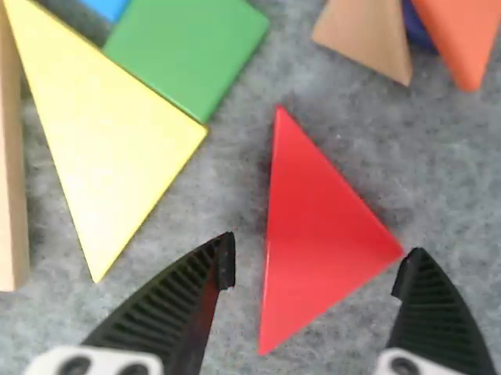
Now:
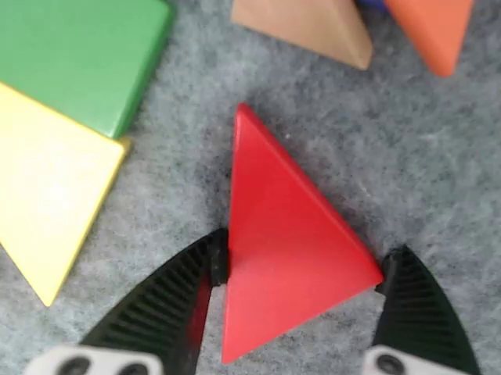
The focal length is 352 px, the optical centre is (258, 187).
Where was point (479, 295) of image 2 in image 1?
[485, 295]
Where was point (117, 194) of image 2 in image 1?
[182, 178]
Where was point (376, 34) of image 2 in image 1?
[414, 62]
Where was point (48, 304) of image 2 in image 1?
[98, 280]
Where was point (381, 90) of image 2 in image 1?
[416, 104]
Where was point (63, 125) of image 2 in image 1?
[159, 107]
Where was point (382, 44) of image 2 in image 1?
[418, 70]
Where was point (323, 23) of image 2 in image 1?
[384, 44]
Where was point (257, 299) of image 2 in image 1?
[295, 286]
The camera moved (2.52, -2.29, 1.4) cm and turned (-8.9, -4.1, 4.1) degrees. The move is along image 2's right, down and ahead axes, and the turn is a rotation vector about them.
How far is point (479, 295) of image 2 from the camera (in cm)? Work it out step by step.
In image 1: (485, 295)
Lens distortion: small
Corrected for the turn = (485, 295) rotated by (8.9, 4.1, -4.1) degrees = (520, 224)
Disparity in y = 224 - 295 = -71 px
Pixels from centre = 224 - 187 = 37 px
Depth = (focal length * move down - pixels from centre * move ahead) / disparity = (352 * (-2.29) - 37 * 1.4) / (-71) = (-806.08 - 51.8) / (-71) = -857.88 / (-71) = 12.1 cm
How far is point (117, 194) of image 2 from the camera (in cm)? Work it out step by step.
In image 1: (182, 178)
Lens distortion: small
Corrected for the turn = (182, 178) rotated by (8.9, 4.1, -4.1) degrees = (205, 128)
Disparity in x = 205 - 117 = 88 px
Pixels from centre = 205 - 258 = -53 px
Depth = (focal length * move right - pixels from centre * move ahead) / disparity = (352 * 2.52 - (-53) * 1.4) / 88 = (887.04 - (-74.2)) / 88 = 961.24 / 88 = 10.9 cm
